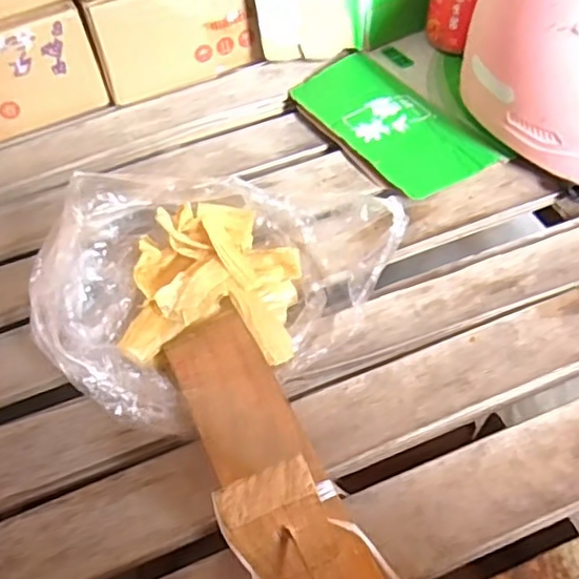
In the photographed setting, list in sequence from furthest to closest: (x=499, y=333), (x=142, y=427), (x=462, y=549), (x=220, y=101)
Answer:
(x=220, y=101) > (x=499, y=333) > (x=142, y=427) > (x=462, y=549)

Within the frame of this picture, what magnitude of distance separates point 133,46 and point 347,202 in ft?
1.021

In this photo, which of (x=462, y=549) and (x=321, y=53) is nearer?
(x=462, y=549)

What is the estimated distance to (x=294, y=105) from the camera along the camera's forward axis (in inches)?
24.90

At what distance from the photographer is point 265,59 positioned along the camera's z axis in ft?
2.199

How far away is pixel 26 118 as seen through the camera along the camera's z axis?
639 mm

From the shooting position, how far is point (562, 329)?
451 millimetres

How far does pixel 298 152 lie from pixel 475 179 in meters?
0.160

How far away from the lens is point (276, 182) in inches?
22.29

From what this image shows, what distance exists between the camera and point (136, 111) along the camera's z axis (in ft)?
2.113

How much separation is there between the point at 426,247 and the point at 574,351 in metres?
0.144

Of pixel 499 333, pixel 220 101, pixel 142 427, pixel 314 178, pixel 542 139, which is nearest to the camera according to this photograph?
pixel 142 427

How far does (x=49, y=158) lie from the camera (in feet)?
2.059

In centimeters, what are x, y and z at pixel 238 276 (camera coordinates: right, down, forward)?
(-3.7, -0.9, 46.5)

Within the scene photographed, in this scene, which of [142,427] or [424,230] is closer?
[142,427]

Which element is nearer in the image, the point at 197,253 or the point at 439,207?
the point at 197,253

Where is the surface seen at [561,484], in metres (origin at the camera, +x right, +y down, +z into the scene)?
(0.163, 0.117, 0.388)

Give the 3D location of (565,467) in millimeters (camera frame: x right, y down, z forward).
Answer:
(168, 108, 394)

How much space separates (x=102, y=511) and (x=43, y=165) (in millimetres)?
359

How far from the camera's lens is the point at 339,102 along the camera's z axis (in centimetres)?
61.5

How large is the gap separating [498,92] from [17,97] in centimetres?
44.0

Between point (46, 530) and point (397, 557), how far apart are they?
21.4 cm

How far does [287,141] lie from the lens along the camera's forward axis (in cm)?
61.3
